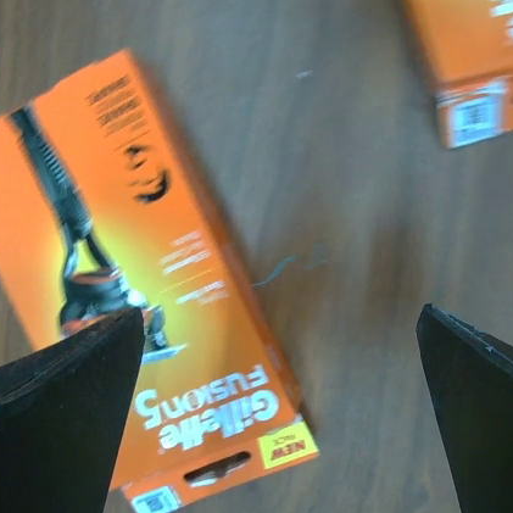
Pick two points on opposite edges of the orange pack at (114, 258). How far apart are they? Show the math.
Physical span ≈ 19.8 cm
Endpoints: (35, 100), (228, 486)
Span in the image = √((228 - 35)² + (486 - 100)²) = 432 px
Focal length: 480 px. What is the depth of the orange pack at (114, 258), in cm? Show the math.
Depth = focal length · physical span / span in the image = 480 · 19.8 / 432 = 22.0 cm
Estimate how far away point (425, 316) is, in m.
0.145
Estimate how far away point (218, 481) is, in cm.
23.1
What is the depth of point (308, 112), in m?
0.219
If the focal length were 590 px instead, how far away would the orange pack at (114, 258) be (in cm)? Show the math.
Depth = focal length · physical span / span in the image = 590 · 19.8 / 432 = 27.0 cm
